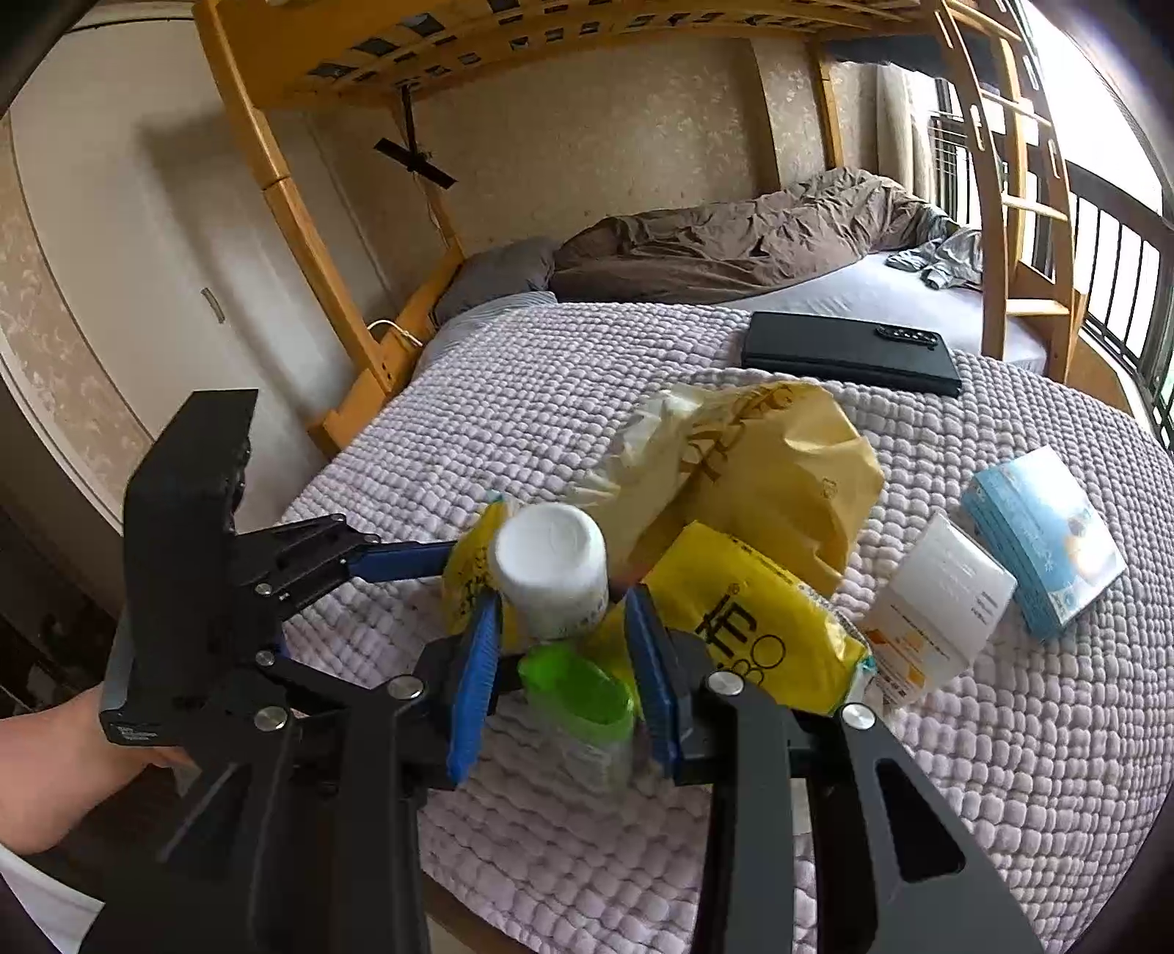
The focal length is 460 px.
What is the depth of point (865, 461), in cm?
11.9
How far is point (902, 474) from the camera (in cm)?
18.9
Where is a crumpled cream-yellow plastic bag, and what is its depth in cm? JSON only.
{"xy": [763, 470], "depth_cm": 13.0}
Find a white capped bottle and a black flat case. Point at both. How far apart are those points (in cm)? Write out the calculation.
White capped bottle: pixel (551, 569), depth ≈ 10.7 cm
Black flat case: pixel (851, 352), depth ≈ 24.2 cm
Gap in the image plane ≈ 21.9 cm
Depth gap = 24.2 - 10.7 = 13.5 cm
Total distance = sqrt(gap in the image plane^2 + depth gap^2) = sqrt(21.9^2 + 13.5^2) = 25.7 cm
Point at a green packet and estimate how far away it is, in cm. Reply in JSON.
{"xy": [579, 696], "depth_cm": 11.3}
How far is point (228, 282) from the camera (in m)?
1.045
